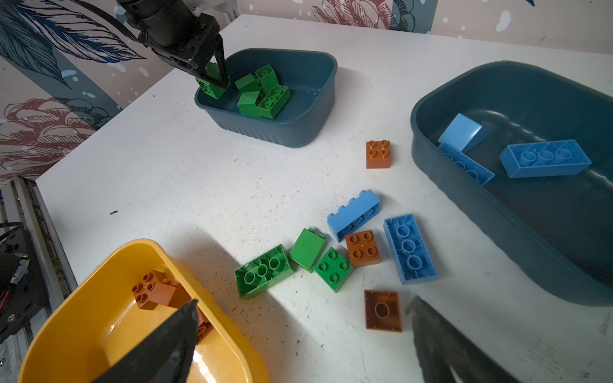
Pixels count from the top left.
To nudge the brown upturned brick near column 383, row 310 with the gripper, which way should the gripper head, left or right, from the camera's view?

right

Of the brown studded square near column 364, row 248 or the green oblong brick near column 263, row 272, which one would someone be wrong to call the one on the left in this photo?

the brown studded square

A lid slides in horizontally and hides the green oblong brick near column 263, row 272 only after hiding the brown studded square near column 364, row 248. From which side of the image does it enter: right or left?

right

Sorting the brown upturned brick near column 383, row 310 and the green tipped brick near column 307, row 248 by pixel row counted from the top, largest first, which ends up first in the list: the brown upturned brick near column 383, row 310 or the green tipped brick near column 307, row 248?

the brown upturned brick

